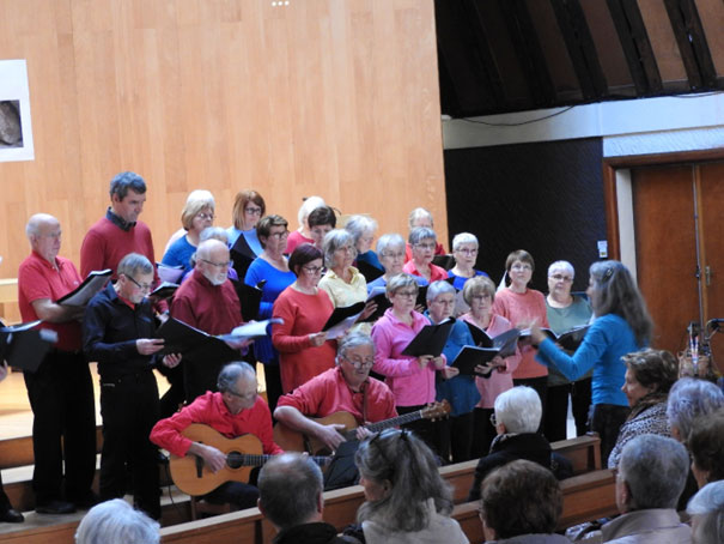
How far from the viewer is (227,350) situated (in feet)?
27.3

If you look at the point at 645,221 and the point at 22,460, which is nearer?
the point at 22,460

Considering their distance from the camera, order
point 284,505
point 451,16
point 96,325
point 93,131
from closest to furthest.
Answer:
point 284,505
point 96,325
point 93,131
point 451,16

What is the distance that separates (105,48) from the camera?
44.9ft

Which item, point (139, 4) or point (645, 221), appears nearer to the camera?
point (139, 4)

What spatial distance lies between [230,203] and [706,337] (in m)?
4.94

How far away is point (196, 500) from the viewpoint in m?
8.49

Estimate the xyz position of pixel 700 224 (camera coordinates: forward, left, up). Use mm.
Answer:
(18644, -3319, 463)

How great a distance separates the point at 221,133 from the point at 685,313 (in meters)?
6.59

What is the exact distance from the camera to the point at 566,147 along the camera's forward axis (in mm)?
19023

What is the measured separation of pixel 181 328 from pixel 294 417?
3.42 ft

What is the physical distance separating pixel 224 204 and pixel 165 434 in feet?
20.0

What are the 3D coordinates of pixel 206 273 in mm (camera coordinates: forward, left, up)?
(8701, 711, -8)

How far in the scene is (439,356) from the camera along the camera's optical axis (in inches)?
377

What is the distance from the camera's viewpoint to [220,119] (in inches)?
553

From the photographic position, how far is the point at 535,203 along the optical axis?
19469mm

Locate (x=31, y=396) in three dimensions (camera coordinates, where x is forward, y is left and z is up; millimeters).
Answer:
(8208, 1425, -534)

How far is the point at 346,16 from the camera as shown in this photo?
14.5 meters

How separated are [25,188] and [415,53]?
321 cm

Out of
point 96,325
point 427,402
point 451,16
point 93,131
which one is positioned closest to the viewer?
point 96,325

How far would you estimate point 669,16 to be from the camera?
676 inches

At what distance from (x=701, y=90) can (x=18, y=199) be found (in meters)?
7.14
